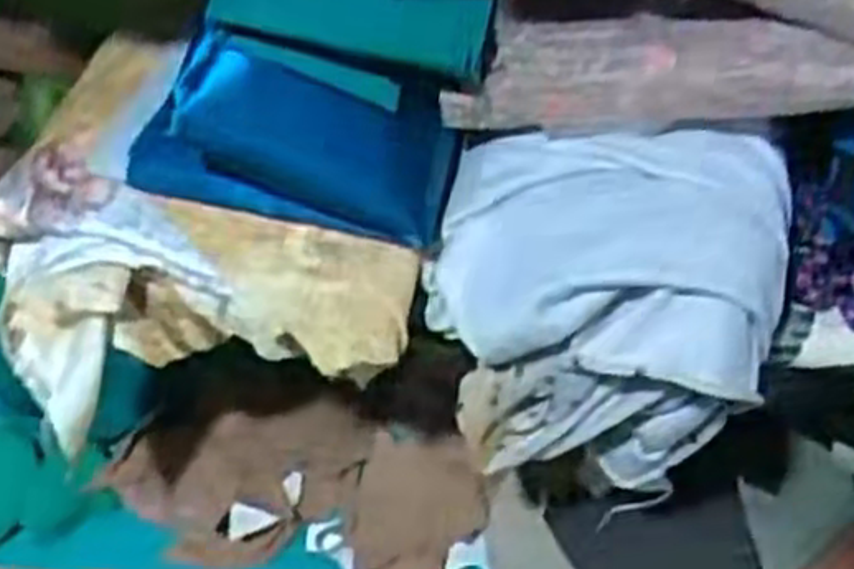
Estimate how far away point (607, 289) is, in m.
0.55
